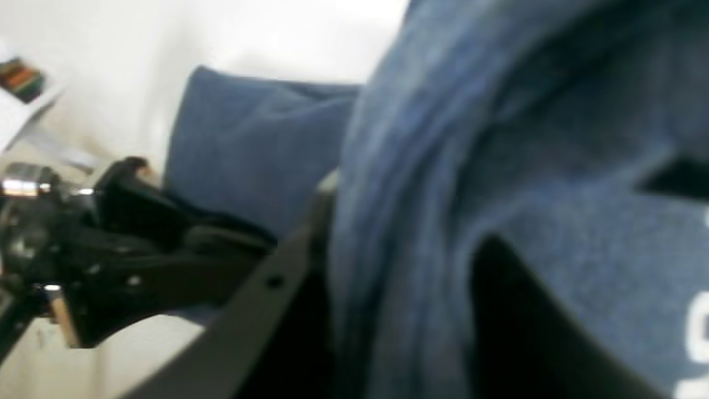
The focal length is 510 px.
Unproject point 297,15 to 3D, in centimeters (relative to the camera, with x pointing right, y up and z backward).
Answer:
(-3.0, 9.9, -28.7)

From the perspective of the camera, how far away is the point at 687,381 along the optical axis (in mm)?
171

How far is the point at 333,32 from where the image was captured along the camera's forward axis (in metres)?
0.273

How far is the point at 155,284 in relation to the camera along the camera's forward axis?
207 millimetres

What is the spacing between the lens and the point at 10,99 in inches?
7.80

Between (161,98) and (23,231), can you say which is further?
(161,98)

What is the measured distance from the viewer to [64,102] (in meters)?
0.364

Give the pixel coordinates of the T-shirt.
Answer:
(545, 85)

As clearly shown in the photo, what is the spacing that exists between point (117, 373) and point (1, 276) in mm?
116

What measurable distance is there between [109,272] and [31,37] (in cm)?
27.4

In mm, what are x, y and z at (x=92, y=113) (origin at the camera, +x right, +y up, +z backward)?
(-169, 55, -349)

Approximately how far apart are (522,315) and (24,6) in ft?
1.490

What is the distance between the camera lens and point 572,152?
10.4cm

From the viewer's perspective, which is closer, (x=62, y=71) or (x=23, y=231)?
(x=23, y=231)

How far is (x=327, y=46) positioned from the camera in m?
0.274

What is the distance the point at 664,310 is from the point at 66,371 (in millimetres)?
329

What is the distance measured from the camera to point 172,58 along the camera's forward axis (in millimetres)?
325
